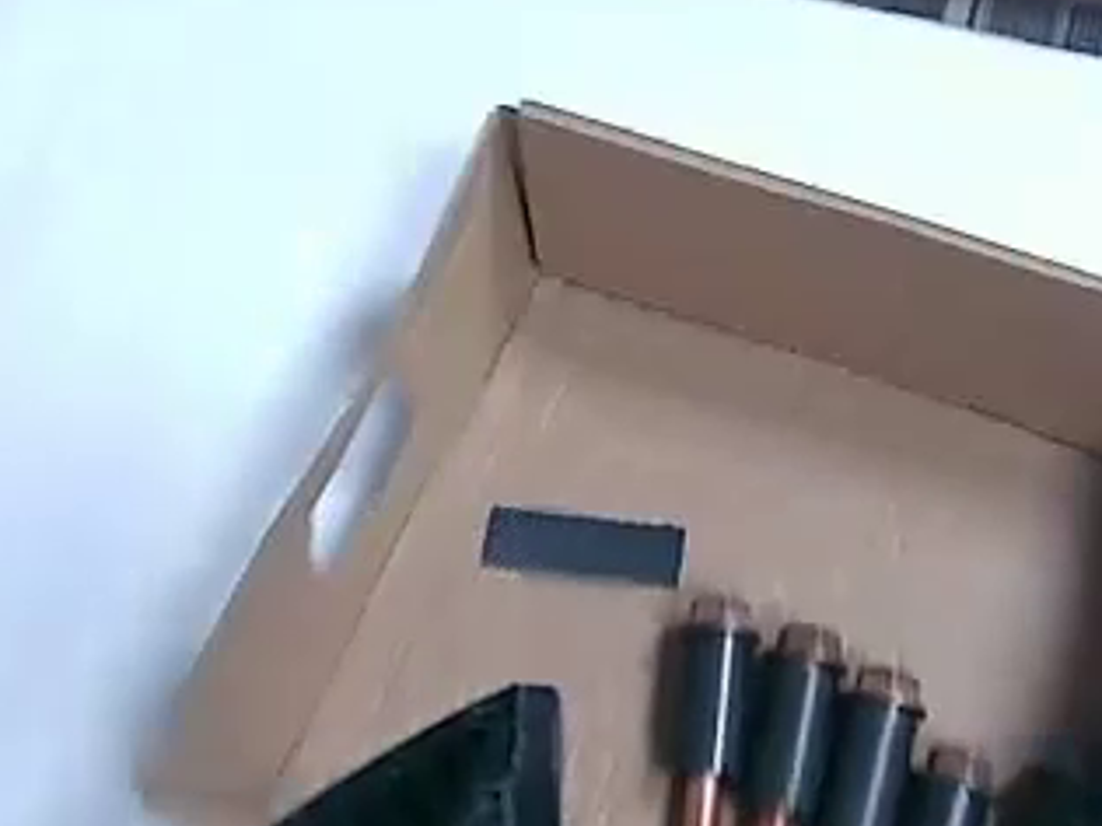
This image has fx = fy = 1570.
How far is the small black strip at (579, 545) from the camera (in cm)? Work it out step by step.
True size ≈ 5.0 cm
Opposite edges: (485, 536), (684, 557)
Size in the image = √((684 − 485)² + (557 − 536)²) = 200 px
Depth = focal length × true size / size in the image = 1570 × 5.0 / 200 = 39.2 cm
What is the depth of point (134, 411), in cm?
41.2
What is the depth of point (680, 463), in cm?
39.9
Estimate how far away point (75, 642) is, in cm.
38.6
